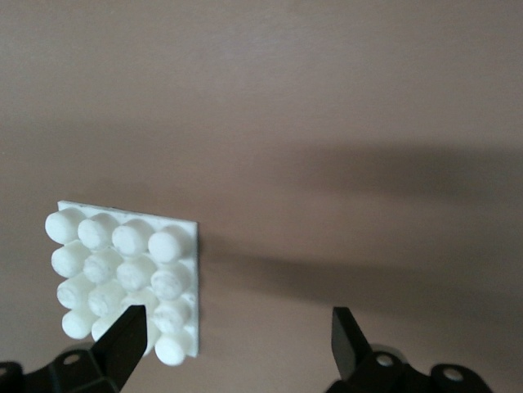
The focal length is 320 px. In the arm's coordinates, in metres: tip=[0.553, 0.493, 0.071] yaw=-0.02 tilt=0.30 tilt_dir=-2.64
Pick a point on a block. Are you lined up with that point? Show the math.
Block: pixel (120, 259)
Where the gripper would land: (274, 253)
Error right in the image ≈ -0.125 m
Error up in the image ≈ -0.014 m
Image right, in the arm's axes = (cos(yaw), sin(yaw)) = (cos(-0.02), sin(-0.02)) = (1.000, -0.020)
Image up, in the arm's axes = (-sin(yaw), cos(yaw)) = (0.020, 1.000)
Move = error right * image right + error up * image up = -0.125 * (1.000, -0.020) + (-0.014) * (0.020, 1.000) = (-0.125, -0.011) m
Goal = tip + move = (0.553, 0.493) + (-0.125, -0.011) = (0.428, 0.482) m
Length of the move = sqrt((-0.125)^2 + (-0.011)^2) = 0.125 m
Lined up (within 0.02 m)? 0.125 >= 0.02, so no
